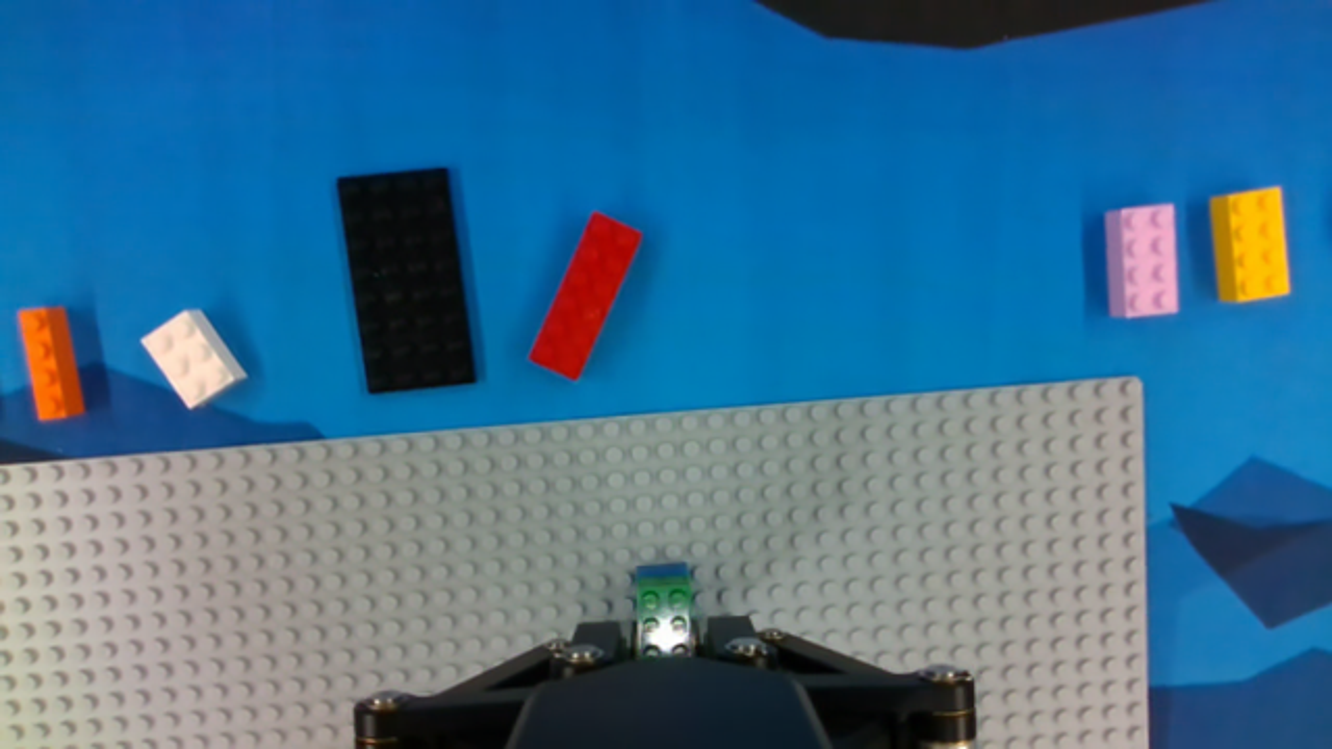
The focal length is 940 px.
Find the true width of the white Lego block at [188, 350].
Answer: 1.8 centimeters
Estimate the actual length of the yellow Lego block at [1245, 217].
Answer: 3.1 centimeters
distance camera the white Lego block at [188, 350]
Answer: 27.0 centimeters
